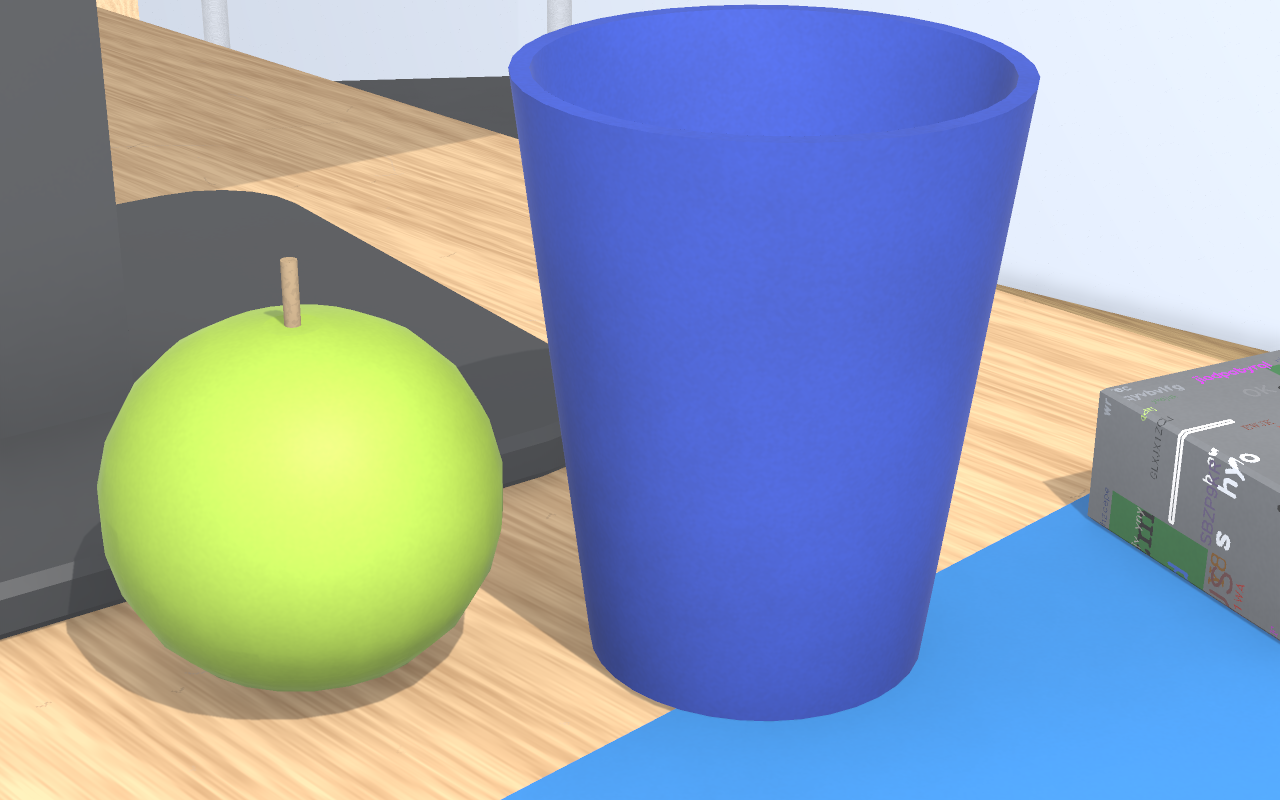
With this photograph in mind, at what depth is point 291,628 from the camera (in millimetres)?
302

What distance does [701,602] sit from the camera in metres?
0.311

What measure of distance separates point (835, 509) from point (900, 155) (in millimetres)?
54

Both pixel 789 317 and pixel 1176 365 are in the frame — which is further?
pixel 1176 365

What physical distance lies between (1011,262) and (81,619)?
2.845m

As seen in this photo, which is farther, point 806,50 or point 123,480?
point 806,50

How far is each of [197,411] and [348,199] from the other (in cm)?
25.0

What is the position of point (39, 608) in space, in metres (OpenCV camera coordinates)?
(-0.096, 0.033, 0.342)

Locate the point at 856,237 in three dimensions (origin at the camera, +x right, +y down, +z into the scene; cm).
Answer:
(2.8, -2.1, 28.0)

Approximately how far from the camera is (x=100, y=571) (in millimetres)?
347

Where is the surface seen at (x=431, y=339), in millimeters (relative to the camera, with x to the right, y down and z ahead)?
(-42, -12, 434)

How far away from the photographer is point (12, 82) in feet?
1.206

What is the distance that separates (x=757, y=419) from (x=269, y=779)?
3.44 inches

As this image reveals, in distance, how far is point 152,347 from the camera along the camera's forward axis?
0.429 metres

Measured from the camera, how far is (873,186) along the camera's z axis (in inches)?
10.90

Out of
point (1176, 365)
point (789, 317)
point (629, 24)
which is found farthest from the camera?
point (1176, 365)

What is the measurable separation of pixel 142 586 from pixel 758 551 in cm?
8.9

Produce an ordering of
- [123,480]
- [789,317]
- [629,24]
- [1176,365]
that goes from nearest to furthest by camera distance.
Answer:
[789,317] → [123,480] → [629,24] → [1176,365]

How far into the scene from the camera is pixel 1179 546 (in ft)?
1.179

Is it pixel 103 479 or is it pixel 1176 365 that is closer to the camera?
pixel 103 479

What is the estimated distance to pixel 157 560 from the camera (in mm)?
303

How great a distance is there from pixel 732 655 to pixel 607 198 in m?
0.073

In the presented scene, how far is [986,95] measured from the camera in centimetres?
31.8
